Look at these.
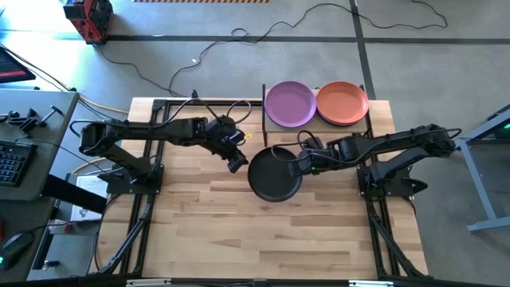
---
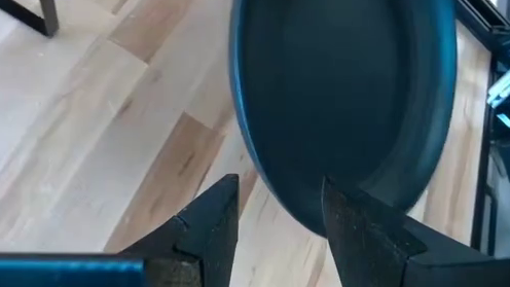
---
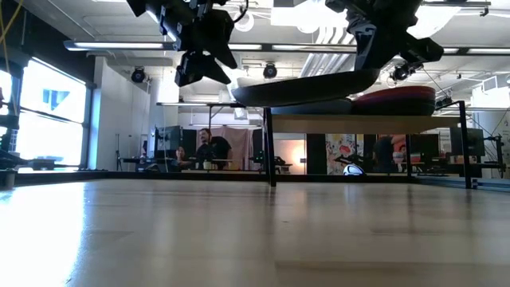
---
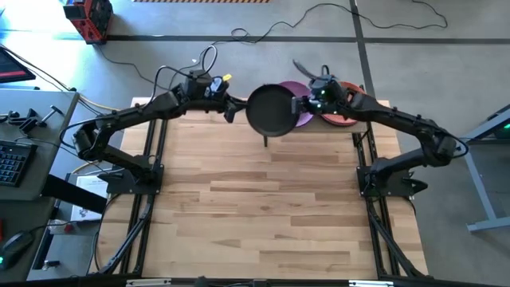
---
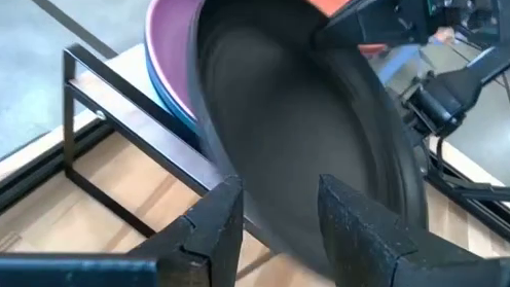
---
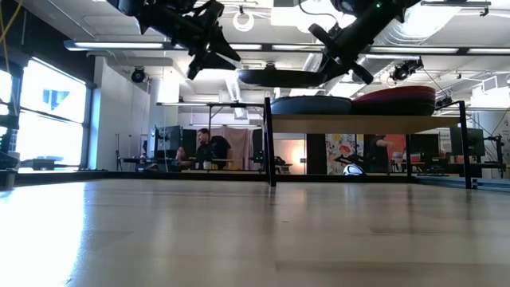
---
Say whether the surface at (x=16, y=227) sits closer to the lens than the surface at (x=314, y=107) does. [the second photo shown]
no
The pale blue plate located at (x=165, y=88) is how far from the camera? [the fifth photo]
~21.5cm
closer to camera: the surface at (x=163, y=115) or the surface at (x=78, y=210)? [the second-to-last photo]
the surface at (x=163, y=115)
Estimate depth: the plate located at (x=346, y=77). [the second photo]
~20.3cm
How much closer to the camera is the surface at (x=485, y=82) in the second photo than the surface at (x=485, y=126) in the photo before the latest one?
250.6cm
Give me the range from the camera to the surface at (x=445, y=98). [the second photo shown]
~23.5cm
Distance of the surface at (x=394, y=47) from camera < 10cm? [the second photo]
no
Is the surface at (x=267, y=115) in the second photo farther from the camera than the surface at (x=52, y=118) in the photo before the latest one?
no
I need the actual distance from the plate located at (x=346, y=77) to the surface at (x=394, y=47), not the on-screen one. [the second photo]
~5.2cm
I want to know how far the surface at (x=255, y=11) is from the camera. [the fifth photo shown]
~22.1cm
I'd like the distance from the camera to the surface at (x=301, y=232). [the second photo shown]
~32.2cm
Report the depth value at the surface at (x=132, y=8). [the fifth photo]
~199.6cm
